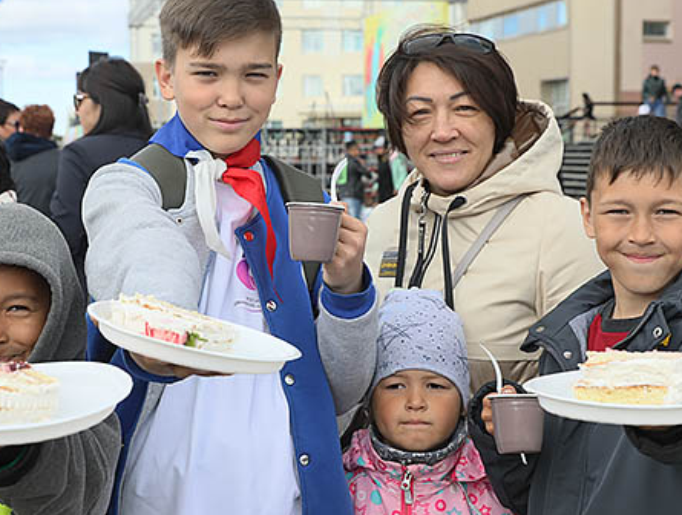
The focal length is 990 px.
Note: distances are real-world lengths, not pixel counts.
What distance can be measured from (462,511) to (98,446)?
1.02m

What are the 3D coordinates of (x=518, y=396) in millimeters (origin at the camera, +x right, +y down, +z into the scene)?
(393, 307, 2220)

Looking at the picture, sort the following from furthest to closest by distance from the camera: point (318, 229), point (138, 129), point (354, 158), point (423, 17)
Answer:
1. point (423, 17)
2. point (354, 158)
3. point (138, 129)
4. point (318, 229)

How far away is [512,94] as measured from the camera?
2844 mm

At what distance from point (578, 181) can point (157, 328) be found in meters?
27.7

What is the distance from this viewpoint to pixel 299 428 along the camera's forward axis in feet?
7.25

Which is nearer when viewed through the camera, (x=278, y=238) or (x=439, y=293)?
(x=278, y=238)

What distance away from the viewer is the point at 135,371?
6.91ft

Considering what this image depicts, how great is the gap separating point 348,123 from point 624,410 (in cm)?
6583

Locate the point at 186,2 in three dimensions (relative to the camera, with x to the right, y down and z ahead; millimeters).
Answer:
(-350, -577, 2216)

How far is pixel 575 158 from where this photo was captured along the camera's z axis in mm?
31876

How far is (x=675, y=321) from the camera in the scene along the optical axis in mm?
2317

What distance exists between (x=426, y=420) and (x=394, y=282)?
500 millimetres

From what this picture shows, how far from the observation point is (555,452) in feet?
7.90

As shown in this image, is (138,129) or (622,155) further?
(138,129)

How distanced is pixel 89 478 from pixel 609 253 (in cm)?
132

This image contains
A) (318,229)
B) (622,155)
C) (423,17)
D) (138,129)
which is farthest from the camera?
(423,17)

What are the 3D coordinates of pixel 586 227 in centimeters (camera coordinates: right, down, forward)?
(63, -8, 258)

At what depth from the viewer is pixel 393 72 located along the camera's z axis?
2901 millimetres

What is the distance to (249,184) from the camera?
2.21m

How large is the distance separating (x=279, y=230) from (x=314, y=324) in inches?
9.2

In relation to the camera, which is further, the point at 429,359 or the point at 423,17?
the point at 423,17

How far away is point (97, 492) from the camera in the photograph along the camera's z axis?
2075mm
